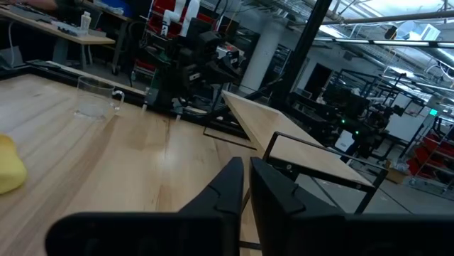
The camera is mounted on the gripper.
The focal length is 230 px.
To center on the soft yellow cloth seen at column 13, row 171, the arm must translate left.
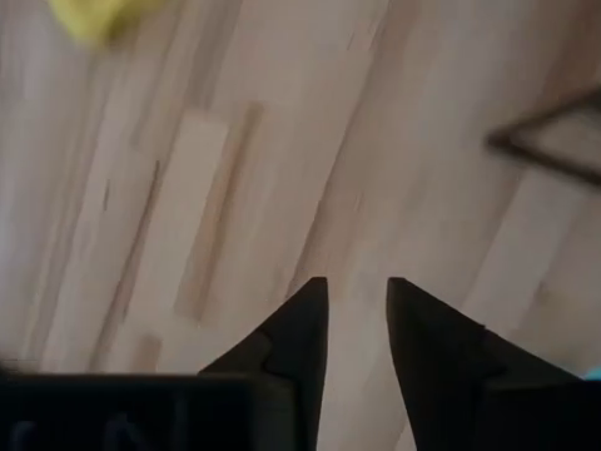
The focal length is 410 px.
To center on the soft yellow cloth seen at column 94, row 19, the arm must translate left.
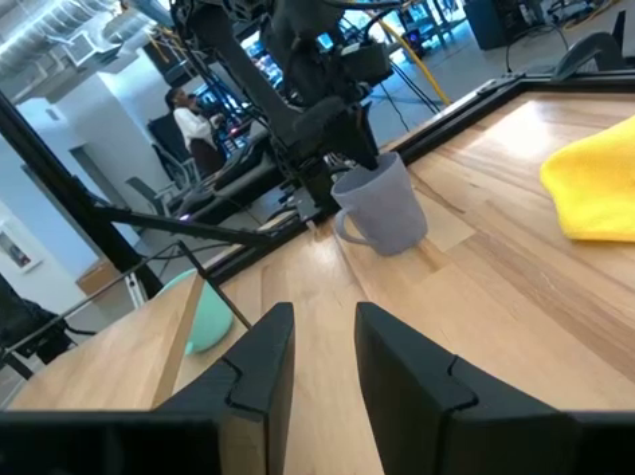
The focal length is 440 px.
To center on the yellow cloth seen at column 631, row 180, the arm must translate right.
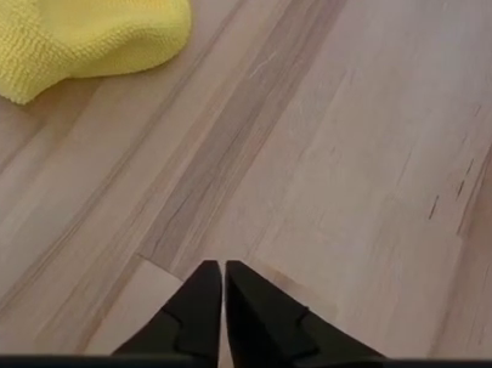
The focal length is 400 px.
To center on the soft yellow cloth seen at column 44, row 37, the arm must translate left.
